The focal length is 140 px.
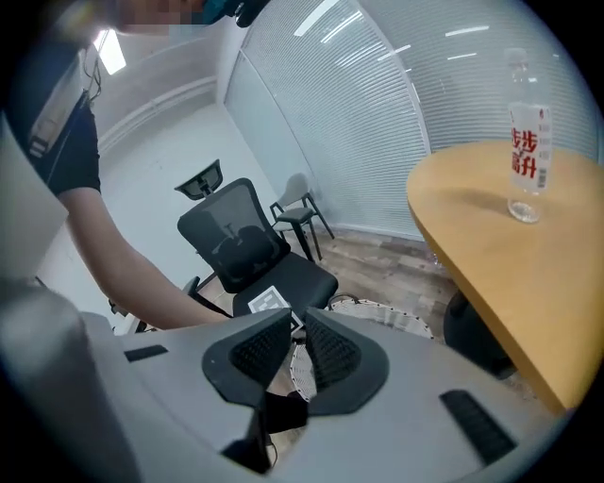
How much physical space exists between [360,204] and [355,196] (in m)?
0.087

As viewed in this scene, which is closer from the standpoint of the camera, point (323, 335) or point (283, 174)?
point (323, 335)

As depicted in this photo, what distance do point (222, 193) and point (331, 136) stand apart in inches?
37.80

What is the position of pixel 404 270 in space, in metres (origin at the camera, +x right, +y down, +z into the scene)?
(0.738, 0.216, 0.889)

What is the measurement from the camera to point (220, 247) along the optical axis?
777 millimetres

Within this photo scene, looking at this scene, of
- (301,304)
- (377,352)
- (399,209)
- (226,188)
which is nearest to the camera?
(377,352)

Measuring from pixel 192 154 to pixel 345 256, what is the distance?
8.682ft

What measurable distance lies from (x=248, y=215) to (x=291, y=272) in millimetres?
424

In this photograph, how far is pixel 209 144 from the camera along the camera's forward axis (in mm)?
1822

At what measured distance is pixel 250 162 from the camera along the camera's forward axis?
7.168 feet

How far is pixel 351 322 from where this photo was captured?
0.081 meters

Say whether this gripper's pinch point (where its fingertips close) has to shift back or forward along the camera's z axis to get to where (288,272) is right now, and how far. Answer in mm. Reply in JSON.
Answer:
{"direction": "forward", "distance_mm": 654}

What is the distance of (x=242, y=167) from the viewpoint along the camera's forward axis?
214.3 centimetres

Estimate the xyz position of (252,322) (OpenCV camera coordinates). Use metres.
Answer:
(-0.026, 0.044, 0.069)

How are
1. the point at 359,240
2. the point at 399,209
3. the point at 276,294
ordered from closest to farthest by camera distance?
the point at 276,294 < the point at 399,209 < the point at 359,240

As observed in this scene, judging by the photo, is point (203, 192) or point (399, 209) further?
point (399, 209)

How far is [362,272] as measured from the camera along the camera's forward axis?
1.068m

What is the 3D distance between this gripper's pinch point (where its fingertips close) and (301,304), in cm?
48.4

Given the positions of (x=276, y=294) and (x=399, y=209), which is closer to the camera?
(x=276, y=294)

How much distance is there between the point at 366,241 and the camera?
1.308 m

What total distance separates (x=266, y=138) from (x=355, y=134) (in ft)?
4.149

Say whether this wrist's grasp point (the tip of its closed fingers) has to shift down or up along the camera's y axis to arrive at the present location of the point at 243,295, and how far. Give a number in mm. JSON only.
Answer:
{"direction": "down", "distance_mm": 263}

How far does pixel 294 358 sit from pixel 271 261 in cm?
56.9

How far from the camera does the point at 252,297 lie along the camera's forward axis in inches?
27.83

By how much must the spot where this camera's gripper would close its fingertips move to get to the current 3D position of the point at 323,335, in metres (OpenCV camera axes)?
(0.021, 0.010, -0.022)

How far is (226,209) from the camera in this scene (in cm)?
78.7

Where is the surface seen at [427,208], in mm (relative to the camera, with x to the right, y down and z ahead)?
(237, -59, 216)
